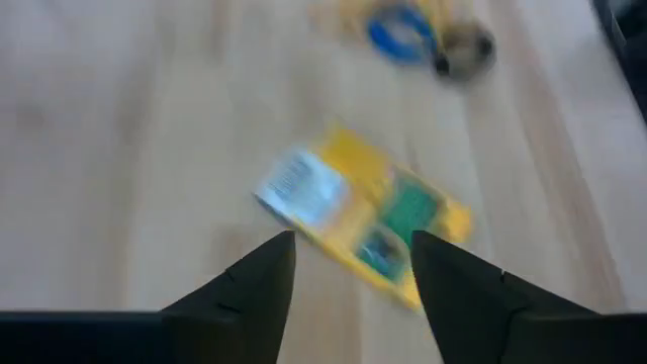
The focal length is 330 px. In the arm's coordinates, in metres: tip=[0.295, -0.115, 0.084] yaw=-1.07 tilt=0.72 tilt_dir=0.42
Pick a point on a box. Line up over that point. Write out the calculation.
Box: at (365, 219)
Going straight down, the gripper lands at: (333, 274)
Gap right in the image ≈ 0.020 m
Gap up in the image ≈ 0.033 m
Image right, in the arm's axes = (cos(yaw), sin(yaw)) = (cos(-1.07), sin(-1.07)) = (0.480, -0.877)
Image up, in the arm's axes = (-sin(yaw), cos(yaw)) = (0.877, 0.480)
Move = gap right × image right + gap up × image up = 0.020 × (0.480, -0.877) + 0.033 × (0.877, 0.480) = (0.039, -0.002) m
New position = tip + move = (0.295, -0.115) + (0.039, -0.002) = (0.334, -0.117) m
Distance to move = √(0.039² + (-0.002)²) = 0.039 m
Lined up before the move (within 0.02 m)? 0.039 ≥ 0.02, so no
